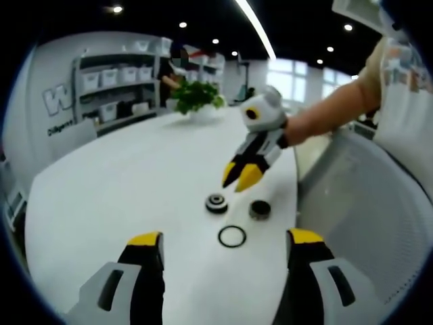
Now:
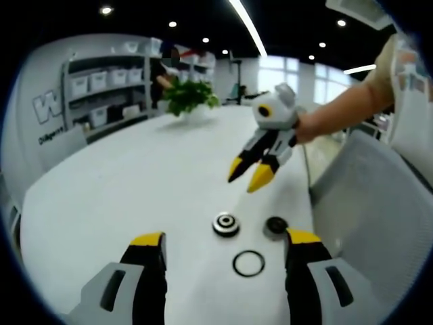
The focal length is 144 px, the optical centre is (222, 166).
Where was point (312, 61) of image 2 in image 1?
[321, 65]
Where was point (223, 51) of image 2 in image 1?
[233, 53]
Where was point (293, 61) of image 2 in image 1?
[301, 65]
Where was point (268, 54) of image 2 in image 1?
[277, 57]
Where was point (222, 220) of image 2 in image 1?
[214, 198]
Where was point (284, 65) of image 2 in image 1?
[293, 68]
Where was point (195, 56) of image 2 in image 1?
[204, 57]
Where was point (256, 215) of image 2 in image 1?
[244, 200]
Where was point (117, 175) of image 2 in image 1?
[126, 163]
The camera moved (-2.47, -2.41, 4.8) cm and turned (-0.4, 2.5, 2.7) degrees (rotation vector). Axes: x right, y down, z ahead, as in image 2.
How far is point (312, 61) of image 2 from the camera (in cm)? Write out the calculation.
Same point in image 1: (321, 65)
Lens distortion: too large to triangulate
Depth ≈ 314.3 cm
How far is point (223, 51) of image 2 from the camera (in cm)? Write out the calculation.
Same point in image 1: (233, 53)
Lens distortion: too large to triangulate
Depth ≈ 390.3 cm
